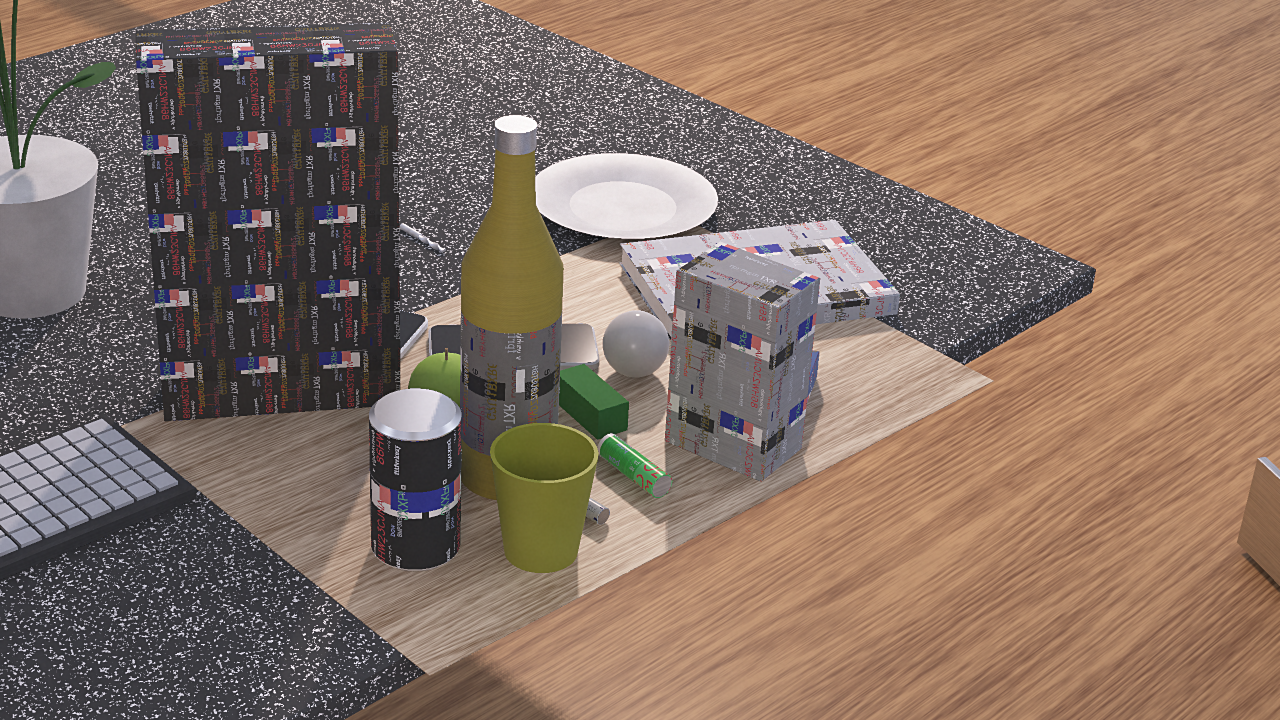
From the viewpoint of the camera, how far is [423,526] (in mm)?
1508

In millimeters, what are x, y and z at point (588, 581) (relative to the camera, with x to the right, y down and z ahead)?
(-38, 162, 1533)

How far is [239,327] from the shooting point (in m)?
1.654

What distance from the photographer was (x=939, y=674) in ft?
7.898

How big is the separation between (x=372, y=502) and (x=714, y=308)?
303mm

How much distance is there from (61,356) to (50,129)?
0.455 meters

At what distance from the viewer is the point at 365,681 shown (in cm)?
143.2

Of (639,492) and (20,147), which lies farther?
(20,147)

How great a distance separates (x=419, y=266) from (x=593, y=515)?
0.432 metres

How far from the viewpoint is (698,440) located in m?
1.675

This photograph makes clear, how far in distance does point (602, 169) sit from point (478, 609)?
70.9 centimetres

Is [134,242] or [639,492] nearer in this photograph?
[639,492]

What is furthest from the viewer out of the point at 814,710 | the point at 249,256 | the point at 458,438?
the point at 814,710

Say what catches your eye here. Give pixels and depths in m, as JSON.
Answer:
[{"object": "bottle", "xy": [508, 311], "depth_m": 1.528}, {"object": "can", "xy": [415, 479], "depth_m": 1.485}]

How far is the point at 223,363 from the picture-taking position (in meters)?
1.668

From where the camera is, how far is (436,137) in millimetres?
2168

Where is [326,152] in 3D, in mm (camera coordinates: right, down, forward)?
(-239, -158, 1592)

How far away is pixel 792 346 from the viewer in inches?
63.65
